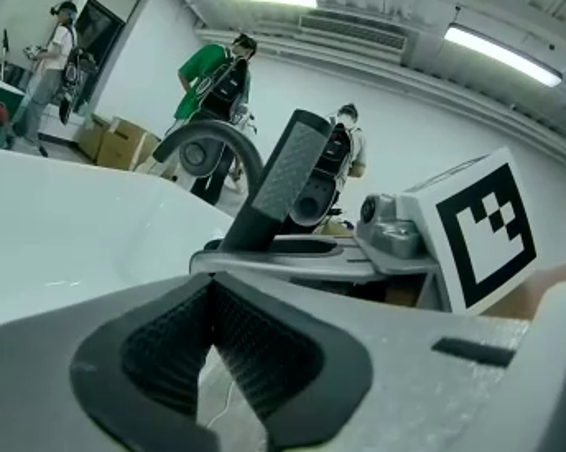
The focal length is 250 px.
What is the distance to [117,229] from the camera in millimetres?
921

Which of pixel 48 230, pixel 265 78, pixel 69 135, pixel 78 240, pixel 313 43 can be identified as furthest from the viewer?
pixel 265 78

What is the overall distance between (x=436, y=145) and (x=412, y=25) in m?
1.528

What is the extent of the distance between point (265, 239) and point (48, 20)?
11.303 ft

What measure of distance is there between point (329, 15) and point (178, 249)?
301.7cm

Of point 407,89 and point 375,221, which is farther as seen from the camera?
point 407,89

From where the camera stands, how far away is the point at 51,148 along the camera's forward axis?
192.9 centimetres

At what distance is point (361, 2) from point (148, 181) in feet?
9.456

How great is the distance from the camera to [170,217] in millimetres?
1090

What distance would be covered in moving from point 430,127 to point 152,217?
3446 millimetres

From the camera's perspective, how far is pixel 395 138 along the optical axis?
315.3 cm

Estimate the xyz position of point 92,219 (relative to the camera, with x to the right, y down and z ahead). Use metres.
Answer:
(-0.715, 0.015, 0.784)

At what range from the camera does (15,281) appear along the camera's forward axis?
554 mm

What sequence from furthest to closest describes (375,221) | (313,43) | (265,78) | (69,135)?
(265,78) → (313,43) → (69,135) → (375,221)

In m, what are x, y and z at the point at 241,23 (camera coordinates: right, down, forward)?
(-0.490, -3.201, 3.086)

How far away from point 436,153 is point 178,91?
407.4 centimetres

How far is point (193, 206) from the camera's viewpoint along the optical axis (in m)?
1.113

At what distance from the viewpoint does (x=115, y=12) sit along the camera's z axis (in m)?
1.901

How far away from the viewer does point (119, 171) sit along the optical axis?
2.790ft

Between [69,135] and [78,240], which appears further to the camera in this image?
[69,135]

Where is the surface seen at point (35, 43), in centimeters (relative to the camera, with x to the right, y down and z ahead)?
(-262.5, -186.7, 129.0)

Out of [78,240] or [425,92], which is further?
[425,92]

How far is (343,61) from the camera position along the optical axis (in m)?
2.808
